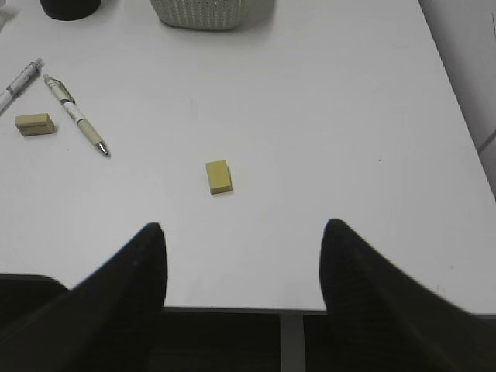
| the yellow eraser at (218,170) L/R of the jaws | left |
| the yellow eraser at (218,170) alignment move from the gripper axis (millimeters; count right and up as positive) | [-24, -84] |
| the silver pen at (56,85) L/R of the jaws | left |
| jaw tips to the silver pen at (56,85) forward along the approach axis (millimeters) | 349 |
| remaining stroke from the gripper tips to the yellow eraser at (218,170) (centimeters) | 25 |
